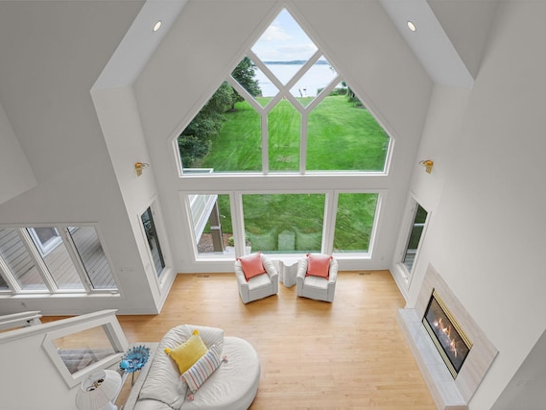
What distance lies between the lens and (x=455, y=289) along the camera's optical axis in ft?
13.9

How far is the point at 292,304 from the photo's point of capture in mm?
6018

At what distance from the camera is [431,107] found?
504 cm

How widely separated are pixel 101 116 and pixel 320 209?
4348mm

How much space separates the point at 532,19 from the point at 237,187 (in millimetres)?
4855

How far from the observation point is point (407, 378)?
4.61 m

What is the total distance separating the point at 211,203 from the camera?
6443mm

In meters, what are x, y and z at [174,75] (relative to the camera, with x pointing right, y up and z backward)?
(-1.65, 2.17, -4.96)

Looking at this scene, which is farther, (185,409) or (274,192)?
(274,192)

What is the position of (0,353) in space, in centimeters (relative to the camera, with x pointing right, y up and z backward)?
(-260, -142, -287)

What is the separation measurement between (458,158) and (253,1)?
391cm

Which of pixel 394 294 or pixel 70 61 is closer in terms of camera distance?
pixel 70 61

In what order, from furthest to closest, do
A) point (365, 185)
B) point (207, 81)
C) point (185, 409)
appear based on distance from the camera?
1. point (365, 185)
2. point (207, 81)
3. point (185, 409)

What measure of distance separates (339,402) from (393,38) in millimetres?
5699

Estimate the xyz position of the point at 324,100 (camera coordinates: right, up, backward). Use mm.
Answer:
(966, 1942, -5420)

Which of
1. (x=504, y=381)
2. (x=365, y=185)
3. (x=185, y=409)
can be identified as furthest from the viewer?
(x=365, y=185)

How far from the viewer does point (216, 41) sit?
477 cm

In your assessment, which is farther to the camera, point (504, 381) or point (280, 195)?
point (280, 195)

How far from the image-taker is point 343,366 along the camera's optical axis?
15.8 feet

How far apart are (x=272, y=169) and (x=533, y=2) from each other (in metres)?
4.29

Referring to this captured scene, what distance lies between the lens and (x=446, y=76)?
4384mm

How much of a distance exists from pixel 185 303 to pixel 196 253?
1186 mm

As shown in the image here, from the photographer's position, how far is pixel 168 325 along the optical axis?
568 centimetres
